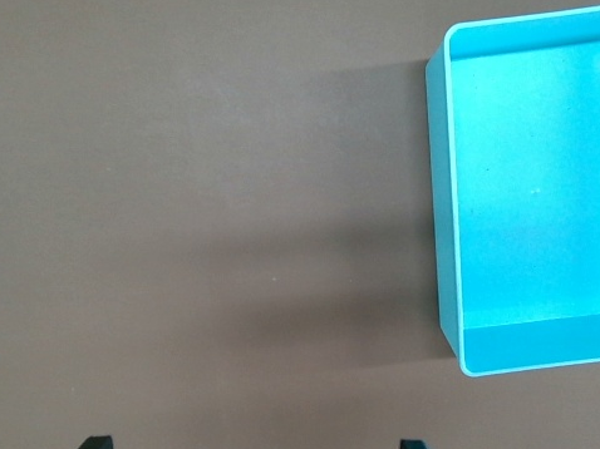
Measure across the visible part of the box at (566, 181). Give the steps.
Physical span ≈ 31.9 cm
Edges: (557, 12), (577, 363)
Span in the image = √((577 - 557)² + (363 - 12)²) = 352 px
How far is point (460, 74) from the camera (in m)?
0.504
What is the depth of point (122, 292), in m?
0.559
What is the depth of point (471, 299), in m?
0.559
